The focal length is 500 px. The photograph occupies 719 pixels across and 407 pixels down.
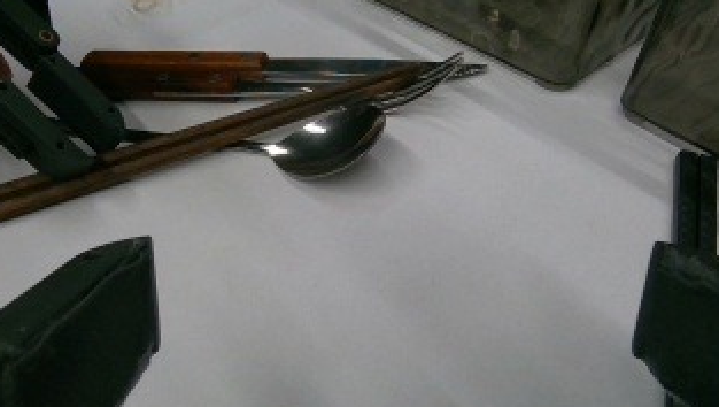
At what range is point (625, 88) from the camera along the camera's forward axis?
21.0 cm

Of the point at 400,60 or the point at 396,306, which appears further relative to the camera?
the point at 400,60

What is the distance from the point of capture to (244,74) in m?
0.243

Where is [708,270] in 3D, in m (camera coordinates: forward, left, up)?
(0.071, -0.049, -0.009)

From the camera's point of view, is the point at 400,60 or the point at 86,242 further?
the point at 400,60

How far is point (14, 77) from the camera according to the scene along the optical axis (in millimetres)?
258

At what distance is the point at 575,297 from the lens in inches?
6.23

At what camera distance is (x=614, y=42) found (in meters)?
0.230

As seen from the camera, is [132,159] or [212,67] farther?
[212,67]

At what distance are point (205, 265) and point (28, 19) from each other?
0.394 feet

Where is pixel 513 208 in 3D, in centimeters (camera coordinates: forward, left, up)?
(18.4, -5.6, -0.2)

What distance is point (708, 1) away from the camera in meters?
0.169

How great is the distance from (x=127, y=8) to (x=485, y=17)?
0.732ft

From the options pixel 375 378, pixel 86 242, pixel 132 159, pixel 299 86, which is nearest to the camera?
pixel 375 378

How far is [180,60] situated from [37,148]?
3.29 inches

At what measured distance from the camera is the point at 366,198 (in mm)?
192

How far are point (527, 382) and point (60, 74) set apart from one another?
0.660 ft

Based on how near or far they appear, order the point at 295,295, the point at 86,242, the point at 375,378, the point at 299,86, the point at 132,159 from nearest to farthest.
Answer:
1. the point at 375,378
2. the point at 295,295
3. the point at 86,242
4. the point at 132,159
5. the point at 299,86

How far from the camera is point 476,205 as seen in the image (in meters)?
0.186

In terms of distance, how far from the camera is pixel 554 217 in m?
0.180

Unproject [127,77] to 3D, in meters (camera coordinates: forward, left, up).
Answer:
(0.242, 0.114, 0.062)

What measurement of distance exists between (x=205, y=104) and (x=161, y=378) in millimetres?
136

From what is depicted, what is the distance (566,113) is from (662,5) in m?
0.052
